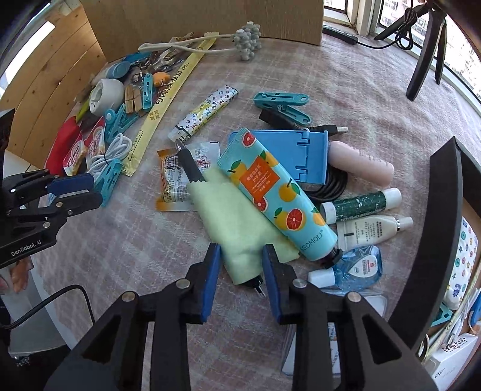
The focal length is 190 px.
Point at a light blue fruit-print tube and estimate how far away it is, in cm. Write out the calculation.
Position in the image: (251, 167)
Edge pixels: (266, 217), (298, 186)
Apparent size = √((298 − 266)² + (217 − 186)²) = 45 px
Physical size ≈ 2.9 cm
Depth = focal length × physical size ÷ apparent size = 190 × 2.9 ÷ 45 = 12.2 cm
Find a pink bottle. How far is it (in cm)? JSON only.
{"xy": [343, 156], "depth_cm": 11.2}
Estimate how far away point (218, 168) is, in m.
0.15
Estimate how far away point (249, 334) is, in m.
0.11
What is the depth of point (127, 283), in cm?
14.3
